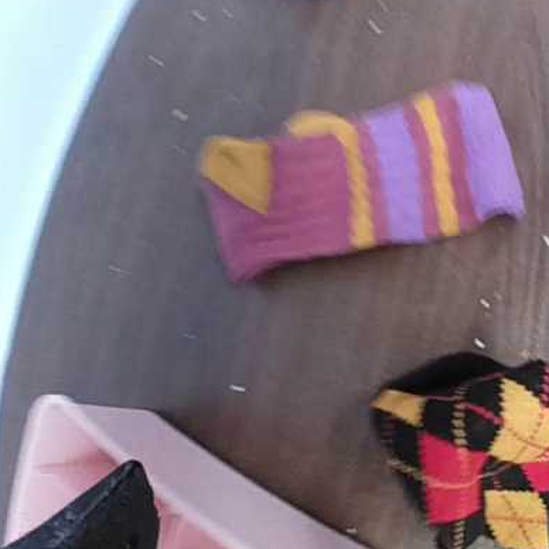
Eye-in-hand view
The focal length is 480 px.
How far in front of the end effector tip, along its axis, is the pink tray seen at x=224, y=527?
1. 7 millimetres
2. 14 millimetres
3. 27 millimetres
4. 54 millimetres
4

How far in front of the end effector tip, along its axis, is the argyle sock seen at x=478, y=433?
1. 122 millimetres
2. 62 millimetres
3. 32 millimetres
2

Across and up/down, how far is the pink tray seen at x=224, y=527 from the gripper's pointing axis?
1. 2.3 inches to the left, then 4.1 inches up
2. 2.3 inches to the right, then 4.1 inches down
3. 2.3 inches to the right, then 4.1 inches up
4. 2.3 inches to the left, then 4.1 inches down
4

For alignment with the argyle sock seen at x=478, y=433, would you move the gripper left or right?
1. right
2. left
1

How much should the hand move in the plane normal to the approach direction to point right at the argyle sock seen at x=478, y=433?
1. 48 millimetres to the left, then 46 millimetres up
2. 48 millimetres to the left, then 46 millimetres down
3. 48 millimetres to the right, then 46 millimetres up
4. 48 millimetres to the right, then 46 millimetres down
4

